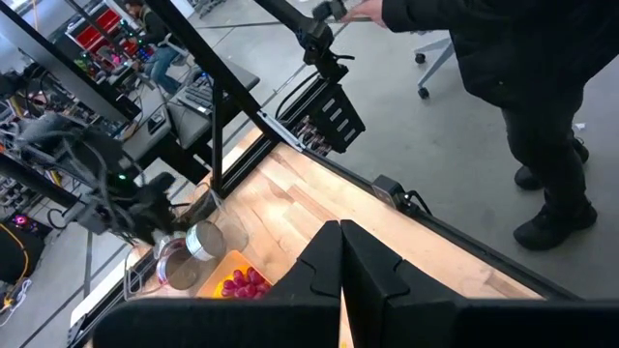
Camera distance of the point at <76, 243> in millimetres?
3500 mm
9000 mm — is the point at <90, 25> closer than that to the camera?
yes
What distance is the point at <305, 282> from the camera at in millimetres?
63 mm
